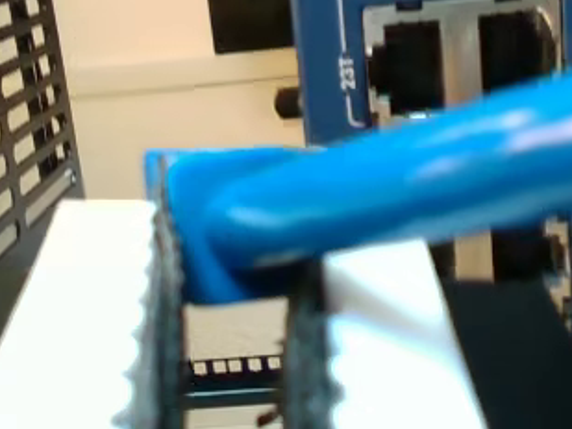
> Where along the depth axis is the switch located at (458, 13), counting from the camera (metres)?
Somewhere near 0.158 metres.
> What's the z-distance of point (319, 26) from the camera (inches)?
6.3 inches or so.
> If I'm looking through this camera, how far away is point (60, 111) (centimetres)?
Somewhere near 57.3 centimetres.
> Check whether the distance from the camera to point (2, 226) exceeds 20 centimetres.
Yes.
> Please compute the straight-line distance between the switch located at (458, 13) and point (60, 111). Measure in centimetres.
43.8 centimetres or so.
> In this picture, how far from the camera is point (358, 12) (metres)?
About 0.159 metres.
